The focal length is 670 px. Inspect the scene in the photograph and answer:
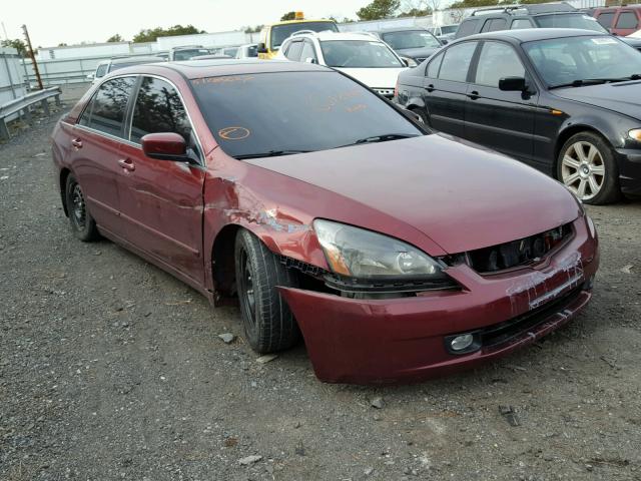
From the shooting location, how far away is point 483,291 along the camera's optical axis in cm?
286

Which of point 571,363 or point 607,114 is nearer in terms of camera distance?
point 571,363

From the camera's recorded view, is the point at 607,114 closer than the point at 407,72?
Yes

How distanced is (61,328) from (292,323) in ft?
5.55

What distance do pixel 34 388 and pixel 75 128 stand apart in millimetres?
2786

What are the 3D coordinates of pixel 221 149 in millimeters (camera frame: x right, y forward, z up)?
(-558, 3783, 513)

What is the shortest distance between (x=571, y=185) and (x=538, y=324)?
3.58 m

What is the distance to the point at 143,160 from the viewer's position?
4.36m

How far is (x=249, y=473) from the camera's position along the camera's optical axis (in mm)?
2652

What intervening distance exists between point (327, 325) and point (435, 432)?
2.12 feet

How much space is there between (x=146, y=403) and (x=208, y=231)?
0.98 metres

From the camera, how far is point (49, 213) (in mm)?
7297

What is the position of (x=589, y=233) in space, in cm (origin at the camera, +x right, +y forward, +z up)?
(138, 342, 3)

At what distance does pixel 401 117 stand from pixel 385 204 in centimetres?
165

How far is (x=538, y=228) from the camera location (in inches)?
123

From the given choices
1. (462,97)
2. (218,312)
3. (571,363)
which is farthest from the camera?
(462,97)

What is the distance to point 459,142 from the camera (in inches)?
167

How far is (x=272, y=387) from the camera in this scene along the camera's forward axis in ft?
10.8

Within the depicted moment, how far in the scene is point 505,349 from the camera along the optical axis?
2.98 metres

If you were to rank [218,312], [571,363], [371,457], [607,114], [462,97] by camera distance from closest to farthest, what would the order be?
[371,457] → [571,363] → [218,312] → [607,114] → [462,97]

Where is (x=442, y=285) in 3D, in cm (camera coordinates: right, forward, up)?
(52, 288, -19)

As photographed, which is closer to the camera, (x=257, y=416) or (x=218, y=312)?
(x=257, y=416)

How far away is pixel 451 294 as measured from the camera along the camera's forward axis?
2.85m
